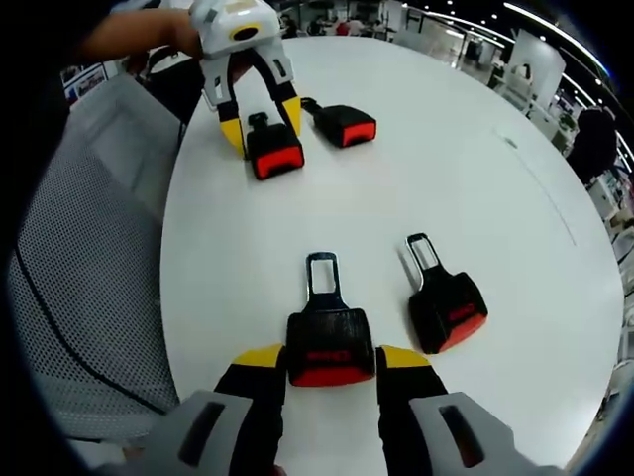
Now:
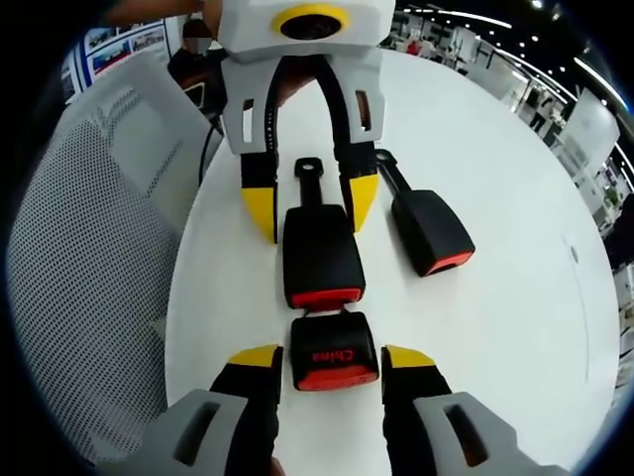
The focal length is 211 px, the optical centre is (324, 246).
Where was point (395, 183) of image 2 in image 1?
[314, 109]
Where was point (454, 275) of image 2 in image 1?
[369, 146]
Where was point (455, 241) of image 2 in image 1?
[357, 116]
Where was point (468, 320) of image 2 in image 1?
[393, 170]
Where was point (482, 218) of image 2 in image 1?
[395, 119]
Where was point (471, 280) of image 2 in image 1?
[388, 148]
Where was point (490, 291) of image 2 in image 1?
[410, 154]
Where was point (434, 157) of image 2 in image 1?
[350, 94]
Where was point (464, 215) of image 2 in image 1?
[376, 118]
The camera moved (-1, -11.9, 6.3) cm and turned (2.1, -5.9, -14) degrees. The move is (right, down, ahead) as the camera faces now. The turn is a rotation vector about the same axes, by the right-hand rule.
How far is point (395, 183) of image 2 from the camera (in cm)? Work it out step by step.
Match in image 1: (314, 109)
Lens distortion: too large to triangulate
Depth by eye ≈ 19.9 cm
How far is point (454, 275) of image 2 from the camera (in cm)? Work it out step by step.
Match in image 1: (369, 146)
Lens distortion: too large to triangulate
Depth by eye ≈ 16.5 cm
